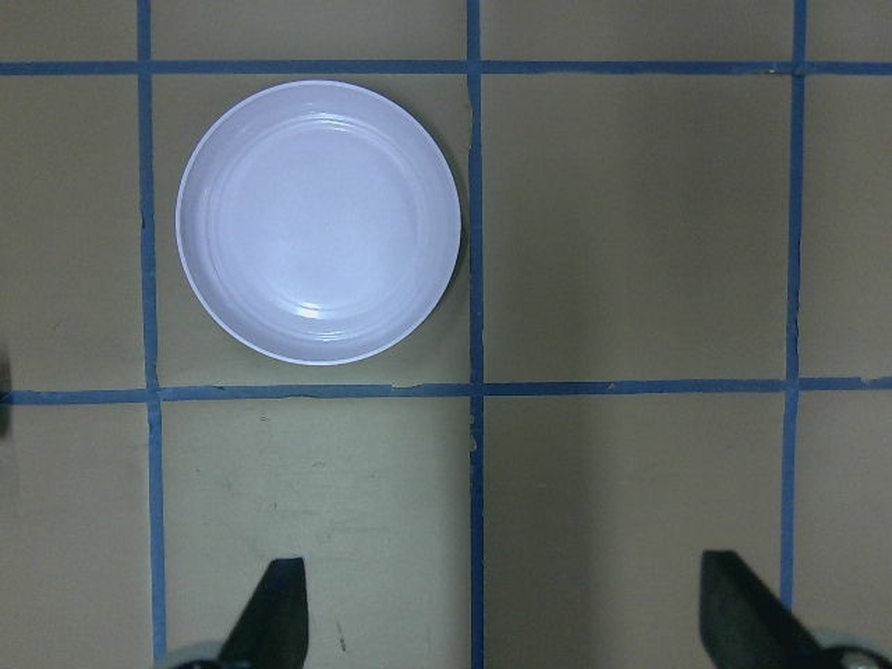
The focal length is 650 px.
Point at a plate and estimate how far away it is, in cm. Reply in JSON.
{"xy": [321, 216], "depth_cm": 47.7}
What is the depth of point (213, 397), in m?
0.488
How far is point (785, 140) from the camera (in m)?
0.490
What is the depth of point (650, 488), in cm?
49.9
